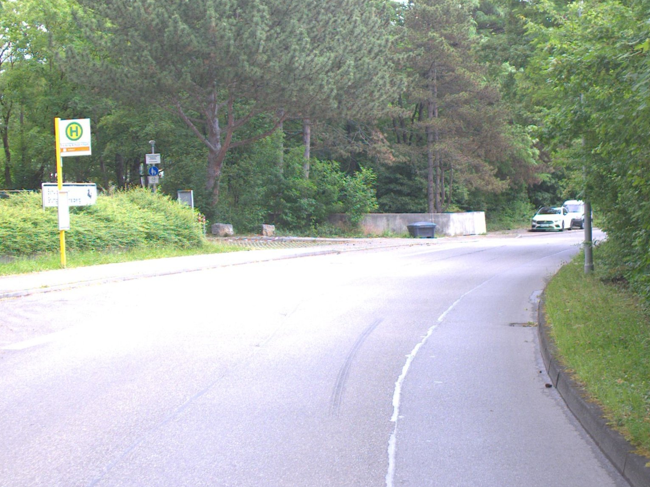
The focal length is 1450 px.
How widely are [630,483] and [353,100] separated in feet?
155

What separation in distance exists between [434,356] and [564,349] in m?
1.53

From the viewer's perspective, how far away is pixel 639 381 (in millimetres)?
11181

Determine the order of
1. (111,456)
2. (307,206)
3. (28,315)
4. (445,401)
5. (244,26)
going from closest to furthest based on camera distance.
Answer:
(111,456)
(445,401)
(28,315)
(244,26)
(307,206)

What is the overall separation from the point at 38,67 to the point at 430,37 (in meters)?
20.1

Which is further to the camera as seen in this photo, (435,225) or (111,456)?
(435,225)

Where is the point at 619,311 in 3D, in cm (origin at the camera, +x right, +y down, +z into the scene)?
(361, 83, 1784)

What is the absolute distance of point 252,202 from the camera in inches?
2583

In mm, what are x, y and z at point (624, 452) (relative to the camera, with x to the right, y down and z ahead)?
(1807, 1253, 8775)

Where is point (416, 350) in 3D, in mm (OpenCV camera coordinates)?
(988, 1162, 15807)

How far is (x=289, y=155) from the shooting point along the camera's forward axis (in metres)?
61.0

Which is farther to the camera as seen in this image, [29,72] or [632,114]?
[29,72]

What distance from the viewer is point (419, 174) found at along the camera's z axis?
250 ft

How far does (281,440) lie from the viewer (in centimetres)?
989

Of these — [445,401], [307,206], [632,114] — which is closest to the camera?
[445,401]

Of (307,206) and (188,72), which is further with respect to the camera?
(307,206)

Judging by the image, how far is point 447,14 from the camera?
69.8 metres

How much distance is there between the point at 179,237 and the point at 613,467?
3407cm

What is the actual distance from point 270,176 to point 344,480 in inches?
2017

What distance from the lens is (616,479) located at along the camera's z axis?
8.50 meters

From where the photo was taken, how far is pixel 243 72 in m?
52.6

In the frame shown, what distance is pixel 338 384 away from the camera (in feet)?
41.7

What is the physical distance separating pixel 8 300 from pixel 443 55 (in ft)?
159
